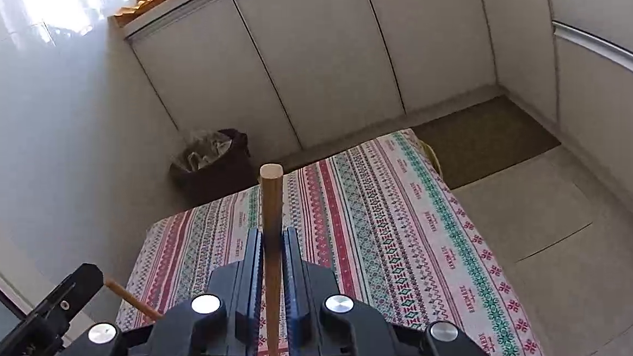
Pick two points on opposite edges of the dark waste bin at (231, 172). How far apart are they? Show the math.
Physical size ≈ 26.2 cm
Edges: (173, 180), (248, 153)
Apparent size = √((248 − 173)² + (180 − 153)²) = 80 px
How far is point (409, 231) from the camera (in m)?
0.44
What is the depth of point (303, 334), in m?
0.07
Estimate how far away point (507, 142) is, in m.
0.89
